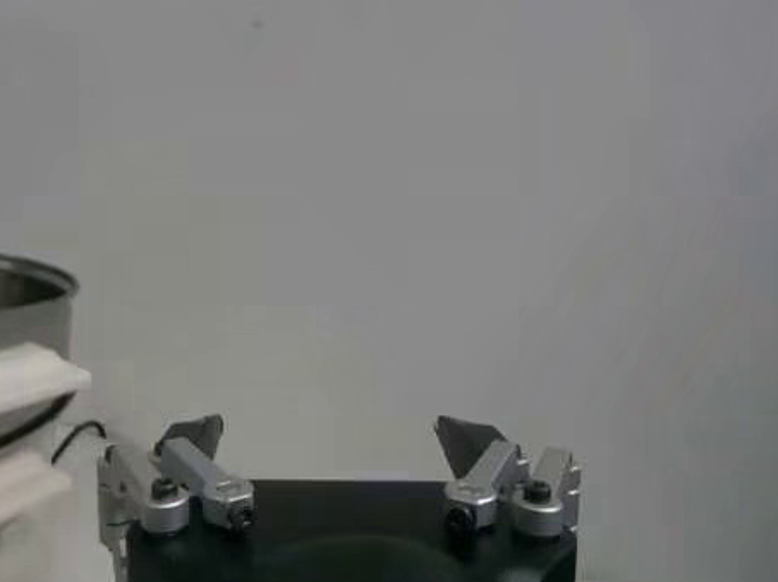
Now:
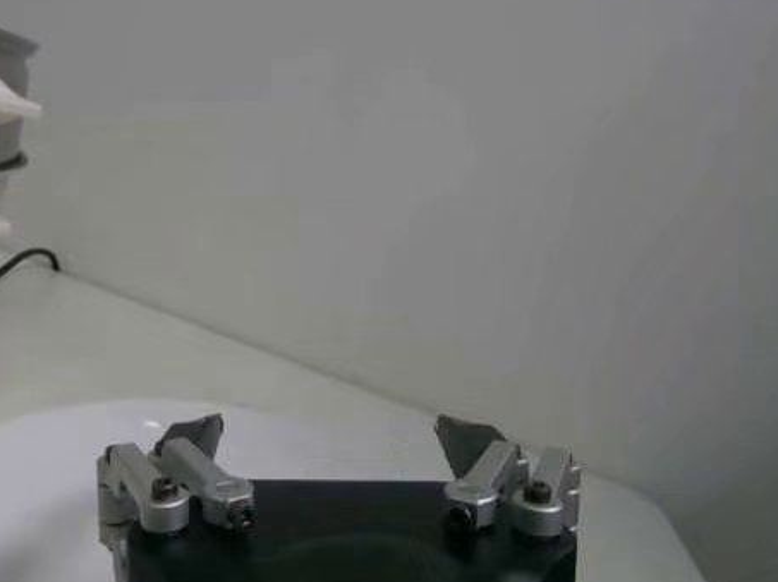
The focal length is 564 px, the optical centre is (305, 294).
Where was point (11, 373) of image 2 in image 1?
[76, 581]
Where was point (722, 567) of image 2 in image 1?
out of view
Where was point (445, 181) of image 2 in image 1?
[467, 318]
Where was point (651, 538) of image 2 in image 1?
out of view
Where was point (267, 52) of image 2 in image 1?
[279, 216]
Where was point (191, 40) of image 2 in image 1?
[207, 212]
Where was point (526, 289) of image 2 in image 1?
[566, 413]
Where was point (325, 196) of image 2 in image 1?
[353, 343]
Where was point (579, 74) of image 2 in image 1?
[580, 207]
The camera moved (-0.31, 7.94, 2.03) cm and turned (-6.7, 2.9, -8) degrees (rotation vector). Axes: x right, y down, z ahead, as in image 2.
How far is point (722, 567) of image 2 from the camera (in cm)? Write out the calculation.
Same point in image 1: out of view, so can't triangulate
Depth ≈ 49.1 cm
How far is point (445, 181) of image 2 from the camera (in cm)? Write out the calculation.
Same point in image 1: (467, 318)
Lens distortion: small
Corrected for the turn = (467, 318) rotated by (6.7, -2.9, 8) degrees = (436, 272)
Disparity in y = 272 - 181 = 91 px
Pixels from centre = 272 - 294 = -22 px
Depth = (focal length × move down - pixels from centre × move ahead) / disparity = (564 × 7.94 - (-22) × 2.03) / 91 = (4478.16 - (-44.66)) / 91 = 4522.82 / 91 = 49.7 cm
